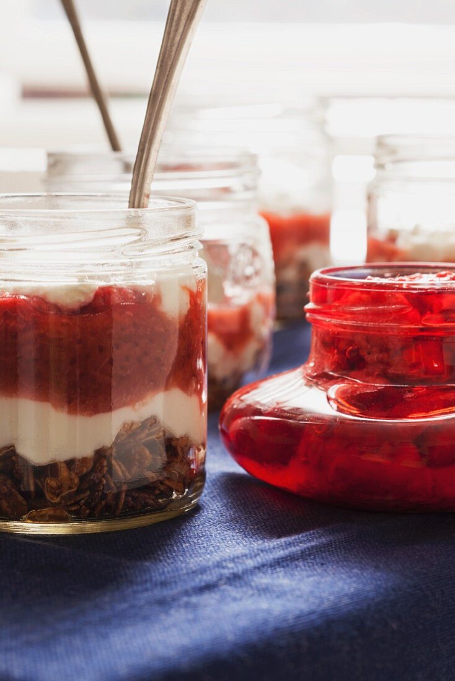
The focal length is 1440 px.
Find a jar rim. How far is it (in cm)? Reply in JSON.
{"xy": [165, 163], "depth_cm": 53.3}
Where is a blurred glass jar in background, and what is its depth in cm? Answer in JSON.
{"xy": [220, 247], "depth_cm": 51.8}
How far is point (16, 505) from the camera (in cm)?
39.7
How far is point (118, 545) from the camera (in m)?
0.391
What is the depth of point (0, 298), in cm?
39.3
